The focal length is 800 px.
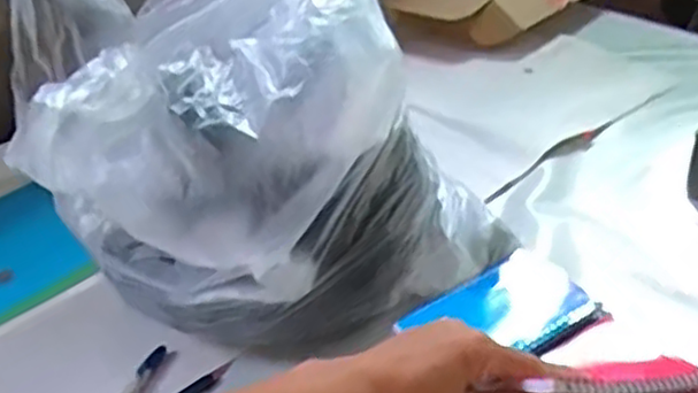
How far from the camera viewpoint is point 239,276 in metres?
0.625

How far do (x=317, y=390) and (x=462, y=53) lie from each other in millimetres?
936

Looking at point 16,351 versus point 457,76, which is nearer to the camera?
point 16,351

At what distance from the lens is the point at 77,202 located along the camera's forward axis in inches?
27.44

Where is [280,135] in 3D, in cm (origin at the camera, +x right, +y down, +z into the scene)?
(-4.8, -4.3, 56.9)

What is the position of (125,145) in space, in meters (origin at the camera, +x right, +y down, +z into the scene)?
(-0.155, -0.035, 0.571)

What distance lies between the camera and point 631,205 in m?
0.916

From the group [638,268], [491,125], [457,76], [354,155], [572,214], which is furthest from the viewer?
[457,76]

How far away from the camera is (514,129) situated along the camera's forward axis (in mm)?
1042

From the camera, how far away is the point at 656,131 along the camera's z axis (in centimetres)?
103.7

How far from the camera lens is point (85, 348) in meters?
0.841

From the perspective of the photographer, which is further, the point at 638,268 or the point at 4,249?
the point at 4,249

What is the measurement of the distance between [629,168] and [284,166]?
55.3 centimetres

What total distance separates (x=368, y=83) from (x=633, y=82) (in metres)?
0.663

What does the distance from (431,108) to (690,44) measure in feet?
1.529

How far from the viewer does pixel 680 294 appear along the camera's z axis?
0.779m

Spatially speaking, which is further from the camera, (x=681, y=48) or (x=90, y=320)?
(x=681, y=48)

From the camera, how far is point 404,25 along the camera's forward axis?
135.0 cm

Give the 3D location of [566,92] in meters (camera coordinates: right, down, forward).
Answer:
(0.309, -0.147, 1.128)

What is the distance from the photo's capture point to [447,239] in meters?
0.759

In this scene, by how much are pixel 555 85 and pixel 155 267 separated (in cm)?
70.0

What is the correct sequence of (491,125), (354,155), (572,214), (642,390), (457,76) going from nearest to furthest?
(642,390) → (354,155) → (572,214) → (491,125) → (457,76)

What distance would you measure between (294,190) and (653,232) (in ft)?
1.508
